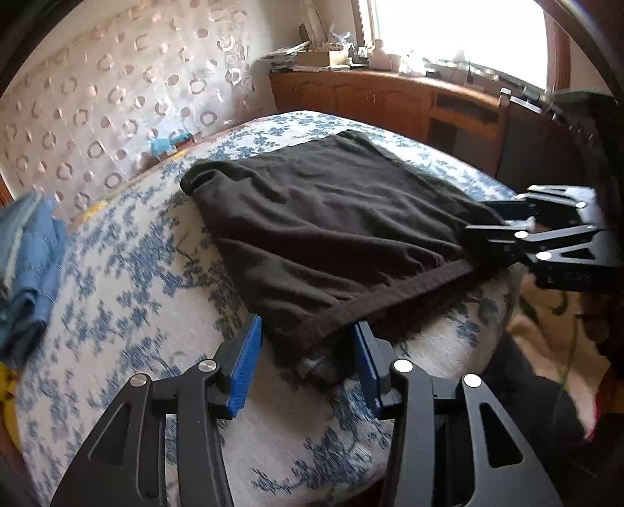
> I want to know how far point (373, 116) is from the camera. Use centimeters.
~117.6 centimeters
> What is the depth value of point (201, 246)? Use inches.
~7.5 inches
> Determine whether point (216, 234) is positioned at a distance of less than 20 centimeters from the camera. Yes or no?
yes
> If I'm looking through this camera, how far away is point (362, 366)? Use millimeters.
~85 millimeters
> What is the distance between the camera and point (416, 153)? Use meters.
~0.239 meters
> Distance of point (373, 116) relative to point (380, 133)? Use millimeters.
~1154 millimeters
